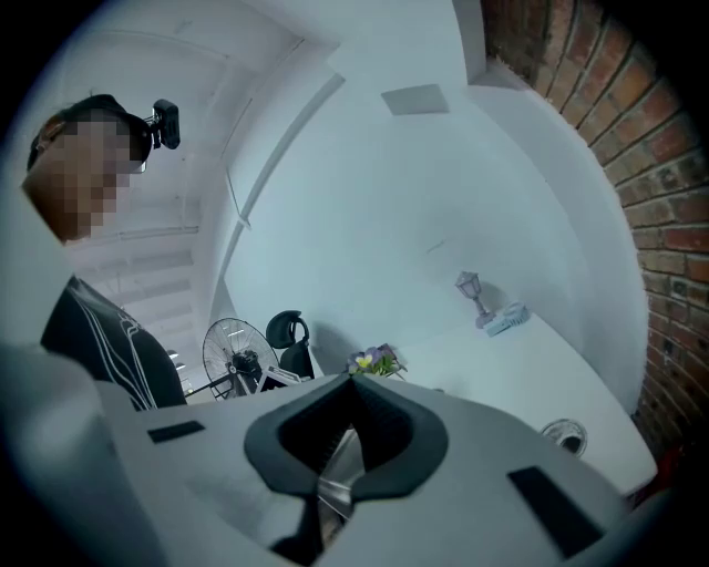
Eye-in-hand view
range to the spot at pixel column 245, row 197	107.7 centimeters
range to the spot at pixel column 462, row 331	50.5 centimeters
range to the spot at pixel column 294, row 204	87.2 centimeters
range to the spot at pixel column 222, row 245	146.0 centimeters
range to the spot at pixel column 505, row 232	41.2 centimeters
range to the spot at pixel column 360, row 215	67.9 centimeters
